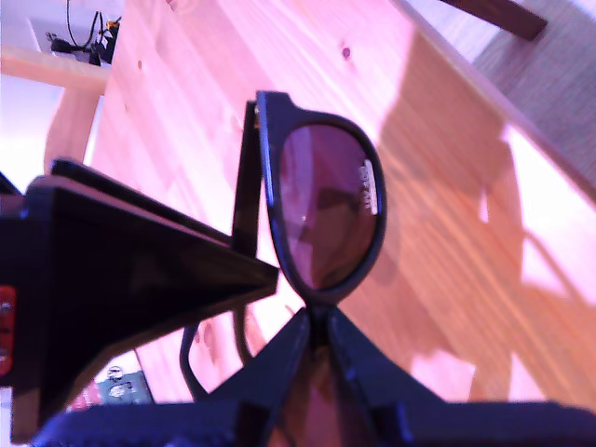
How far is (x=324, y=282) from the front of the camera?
123mm

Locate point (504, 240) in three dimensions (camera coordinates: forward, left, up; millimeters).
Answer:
(182, -86, -5)

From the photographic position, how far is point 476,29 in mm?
894

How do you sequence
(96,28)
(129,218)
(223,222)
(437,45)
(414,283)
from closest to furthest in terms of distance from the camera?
(129,218)
(437,45)
(414,283)
(223,222)
(96,28)

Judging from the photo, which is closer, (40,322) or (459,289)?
(40,322)

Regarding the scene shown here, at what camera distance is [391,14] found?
0.212 m

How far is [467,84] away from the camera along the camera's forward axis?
7.36 inches

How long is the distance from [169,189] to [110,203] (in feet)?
1.057

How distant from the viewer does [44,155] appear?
2.267 feet

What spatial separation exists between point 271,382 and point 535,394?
5.66 inches

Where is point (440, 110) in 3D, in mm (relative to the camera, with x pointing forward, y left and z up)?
(197, -64, 55)

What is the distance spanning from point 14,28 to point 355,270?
1508 millimetres

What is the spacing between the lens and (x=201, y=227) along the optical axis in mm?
185

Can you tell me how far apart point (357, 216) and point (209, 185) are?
0.256 m

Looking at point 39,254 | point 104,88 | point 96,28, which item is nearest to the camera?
point 39,254

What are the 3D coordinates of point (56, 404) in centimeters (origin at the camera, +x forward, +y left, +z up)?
(10.8, 6.3, -4.5)

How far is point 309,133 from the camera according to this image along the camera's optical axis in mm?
122

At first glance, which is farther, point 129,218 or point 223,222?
point 223,222

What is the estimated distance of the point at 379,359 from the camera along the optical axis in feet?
0.312

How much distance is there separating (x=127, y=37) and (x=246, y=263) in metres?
0.420

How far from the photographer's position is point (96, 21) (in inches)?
53.34

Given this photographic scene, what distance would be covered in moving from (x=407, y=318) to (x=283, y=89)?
165 millimetres

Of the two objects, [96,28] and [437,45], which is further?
[96,28]
